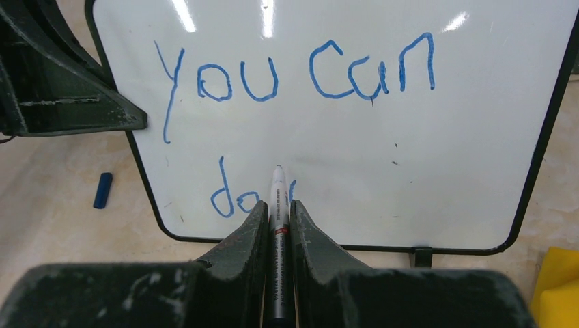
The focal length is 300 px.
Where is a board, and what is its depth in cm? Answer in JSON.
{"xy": [392, 96], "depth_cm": 19.5}
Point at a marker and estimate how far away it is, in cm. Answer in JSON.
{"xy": [278, 307], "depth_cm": 8.0}
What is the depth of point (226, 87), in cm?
21.1
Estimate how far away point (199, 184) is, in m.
0.252
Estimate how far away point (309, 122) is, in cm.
21.3
